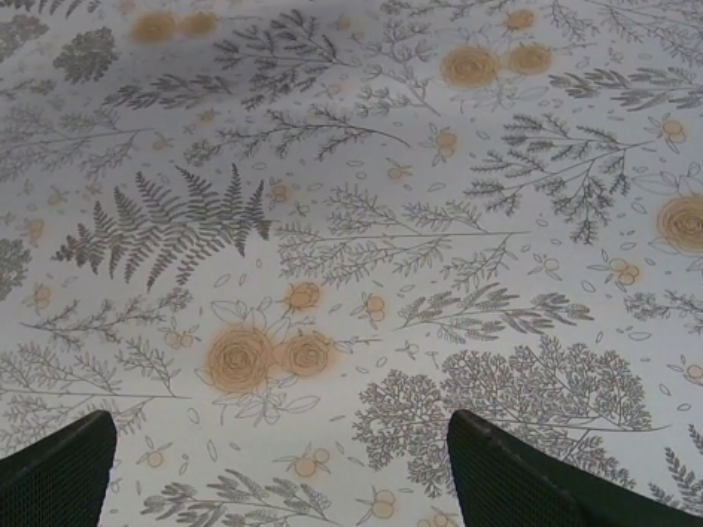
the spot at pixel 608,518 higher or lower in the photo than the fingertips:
Lower.
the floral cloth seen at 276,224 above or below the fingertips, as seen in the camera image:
Above.
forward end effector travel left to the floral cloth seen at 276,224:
23.4 cm.
